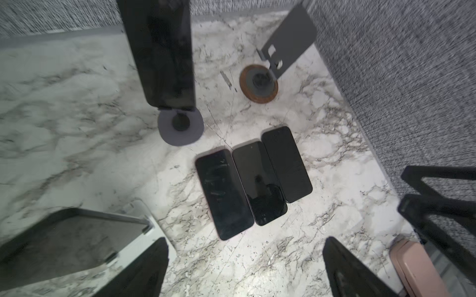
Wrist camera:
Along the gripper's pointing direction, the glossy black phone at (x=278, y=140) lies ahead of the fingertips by 26.6 centimetres.
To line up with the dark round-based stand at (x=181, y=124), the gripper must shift left.
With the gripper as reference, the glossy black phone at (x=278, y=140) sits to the right.
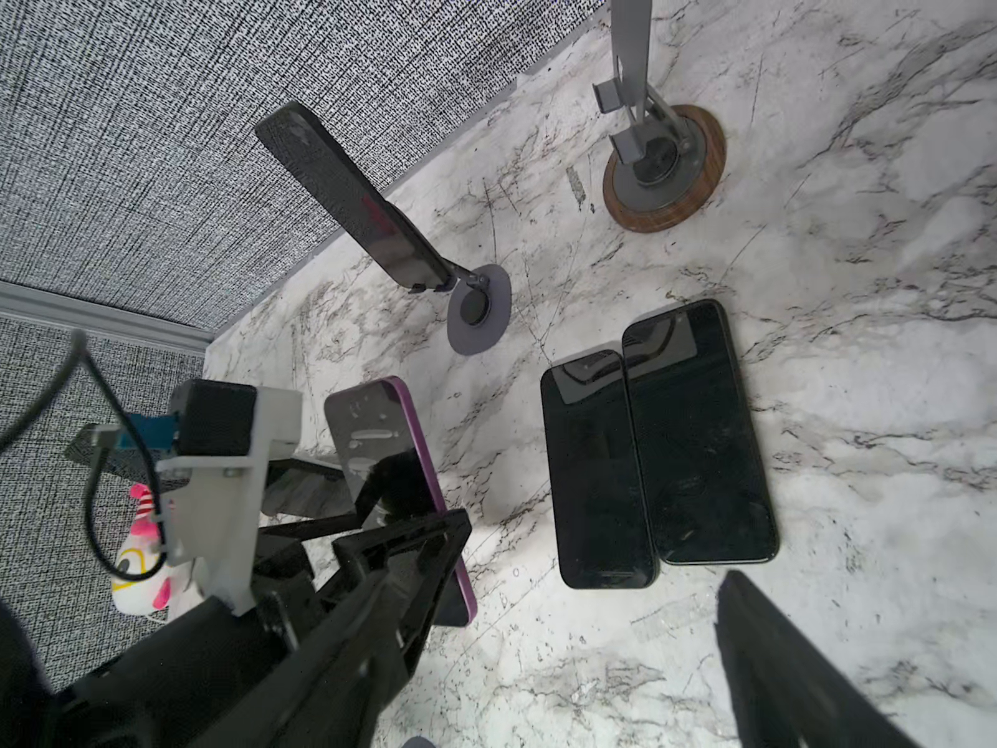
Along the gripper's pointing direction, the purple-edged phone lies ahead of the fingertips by 14.9 centimetres.
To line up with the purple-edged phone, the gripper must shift left.
